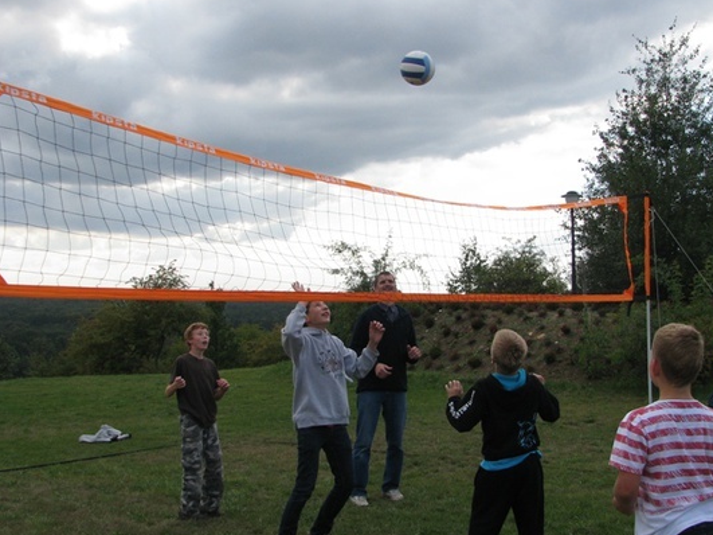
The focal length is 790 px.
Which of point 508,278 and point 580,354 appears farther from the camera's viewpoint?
point 508,278

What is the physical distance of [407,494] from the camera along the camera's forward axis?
6592 mm

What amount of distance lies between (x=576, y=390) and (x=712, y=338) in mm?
2262

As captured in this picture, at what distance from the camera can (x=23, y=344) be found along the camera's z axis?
55.9 m

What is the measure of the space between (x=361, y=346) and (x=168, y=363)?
37.6 metres

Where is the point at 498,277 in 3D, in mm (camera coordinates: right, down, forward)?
(3176, 231, 17739)

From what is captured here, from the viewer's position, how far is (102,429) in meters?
9.76

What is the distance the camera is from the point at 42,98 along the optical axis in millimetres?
4425

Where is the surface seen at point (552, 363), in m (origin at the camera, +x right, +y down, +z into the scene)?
(3.67, 1.80, 14.83)

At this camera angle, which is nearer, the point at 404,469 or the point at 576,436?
the point at 404,469

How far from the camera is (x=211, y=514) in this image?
5897mm

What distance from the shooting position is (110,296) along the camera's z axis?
444 cm

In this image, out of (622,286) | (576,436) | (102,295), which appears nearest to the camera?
(102,295)

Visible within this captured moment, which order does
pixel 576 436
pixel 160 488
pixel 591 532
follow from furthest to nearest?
pixel 576 436, pixel 160 488, pixel 591 532

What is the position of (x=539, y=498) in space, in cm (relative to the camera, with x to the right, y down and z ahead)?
(94, 119, 406)

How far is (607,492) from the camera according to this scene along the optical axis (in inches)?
260

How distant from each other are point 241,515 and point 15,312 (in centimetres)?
5458

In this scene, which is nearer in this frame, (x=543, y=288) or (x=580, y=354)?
(x=580, y=354)

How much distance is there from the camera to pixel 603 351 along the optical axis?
44.7 feet

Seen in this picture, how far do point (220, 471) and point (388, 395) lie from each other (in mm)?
1424

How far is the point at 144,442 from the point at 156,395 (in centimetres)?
515

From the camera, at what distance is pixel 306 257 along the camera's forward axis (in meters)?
6.69

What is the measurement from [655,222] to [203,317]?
98.9 ft
